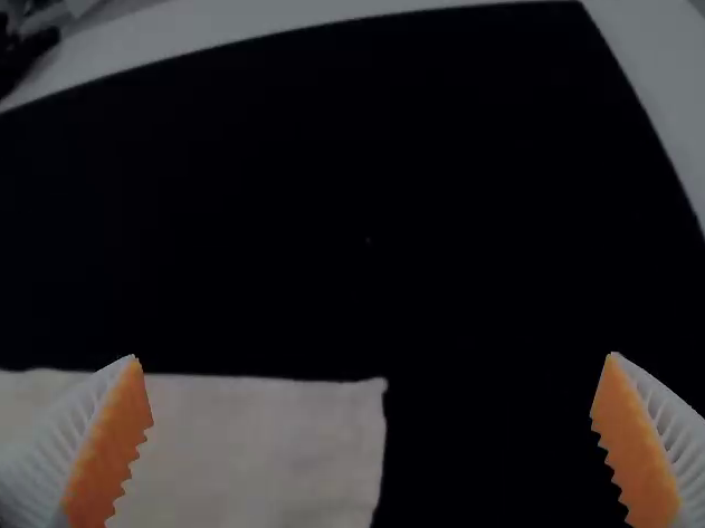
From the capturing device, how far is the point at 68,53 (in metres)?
0.873

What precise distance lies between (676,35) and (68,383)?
69.4 cm

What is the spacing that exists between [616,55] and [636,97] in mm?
91

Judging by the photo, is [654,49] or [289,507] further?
[654,49]

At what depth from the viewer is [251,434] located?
0.366 metres

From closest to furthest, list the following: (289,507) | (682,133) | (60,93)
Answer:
(289,507) → (682,133) → (60,93)

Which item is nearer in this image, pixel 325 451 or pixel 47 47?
pixel 325 451

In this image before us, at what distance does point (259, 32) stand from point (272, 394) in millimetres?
499

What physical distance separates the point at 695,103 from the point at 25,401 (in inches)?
25.49

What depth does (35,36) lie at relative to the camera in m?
0.890

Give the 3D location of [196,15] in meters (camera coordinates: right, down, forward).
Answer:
(-0.230, -0.366, 0.809)

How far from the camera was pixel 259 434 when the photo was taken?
0.364 meters

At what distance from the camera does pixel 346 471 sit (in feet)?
1.102

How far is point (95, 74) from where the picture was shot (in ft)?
2.517

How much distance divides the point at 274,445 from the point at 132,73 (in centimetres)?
56.2

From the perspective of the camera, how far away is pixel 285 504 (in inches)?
13.06

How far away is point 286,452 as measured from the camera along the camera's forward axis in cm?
35.3

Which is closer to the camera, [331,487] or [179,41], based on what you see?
[331,487]

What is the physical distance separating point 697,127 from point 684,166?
0.061 m

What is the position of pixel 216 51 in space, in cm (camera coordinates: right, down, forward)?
(-16.5, -25.7, 69.0)

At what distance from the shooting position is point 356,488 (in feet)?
1.075

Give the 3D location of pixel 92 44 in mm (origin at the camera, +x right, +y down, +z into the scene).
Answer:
(-429, -363, 865)

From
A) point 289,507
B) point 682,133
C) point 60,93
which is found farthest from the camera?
point 60,93
